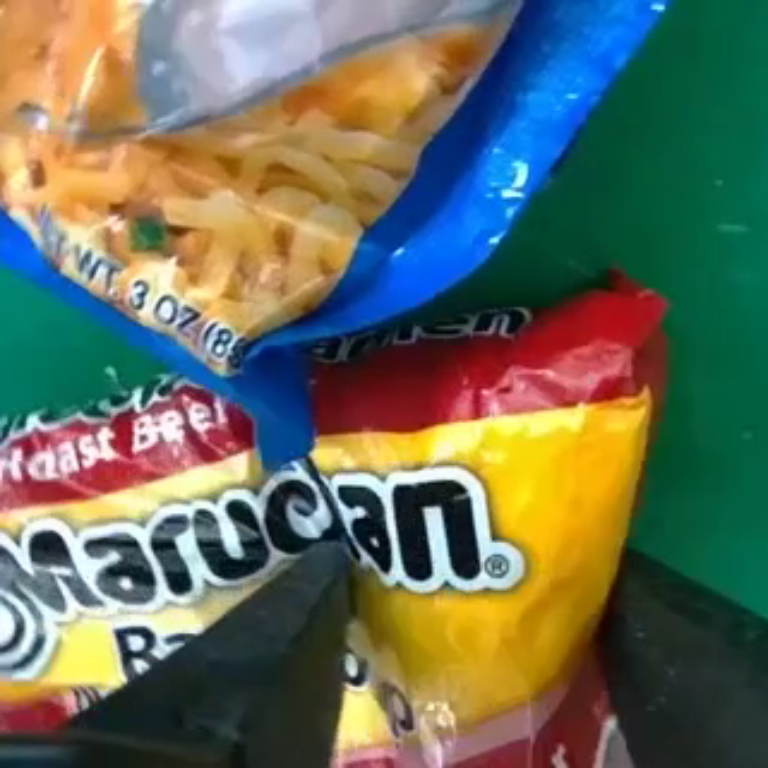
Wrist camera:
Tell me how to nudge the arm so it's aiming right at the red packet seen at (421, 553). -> Left 0.8 centimetres; up 1.2 centimetres.
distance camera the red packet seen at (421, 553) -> 9.0 centimetres.
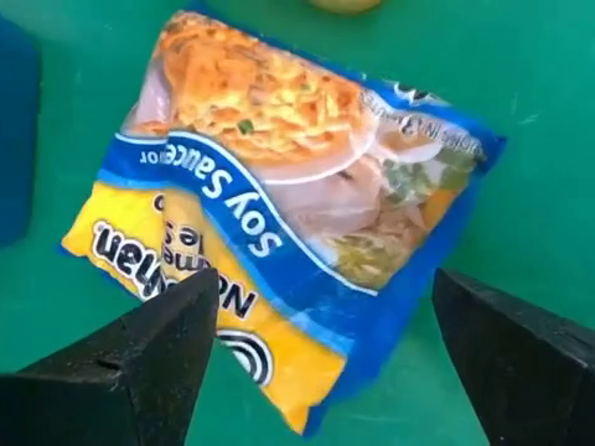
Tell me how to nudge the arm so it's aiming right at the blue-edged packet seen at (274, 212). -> Left 1.7 centimetres; up 1.6 centimetres.
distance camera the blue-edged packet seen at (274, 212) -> 12.0 centimetres.
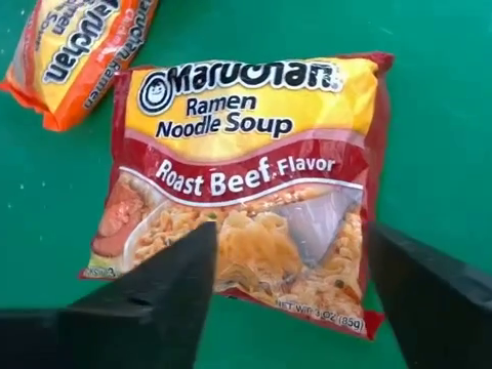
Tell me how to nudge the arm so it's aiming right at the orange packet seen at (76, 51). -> Left 13.4 centimetres; up 5.9 centimetres.
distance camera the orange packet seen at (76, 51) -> 21.5 centimetres.
